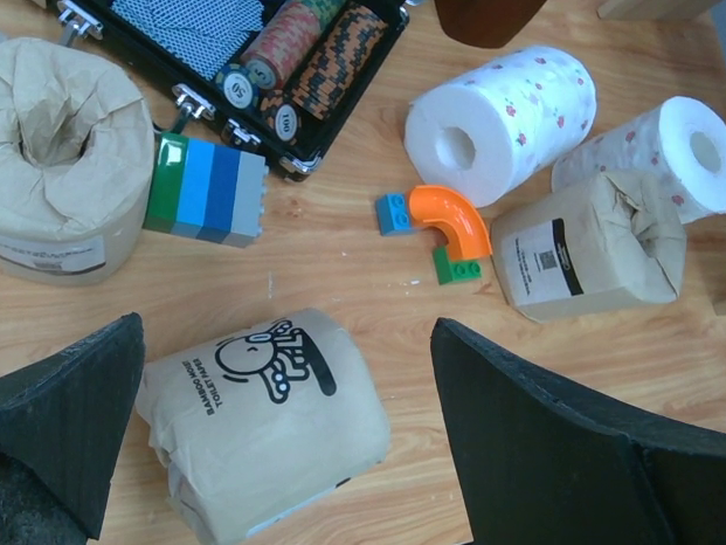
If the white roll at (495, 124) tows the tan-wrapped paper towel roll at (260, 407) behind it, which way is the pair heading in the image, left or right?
right
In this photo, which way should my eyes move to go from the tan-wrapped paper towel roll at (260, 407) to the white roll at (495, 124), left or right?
right
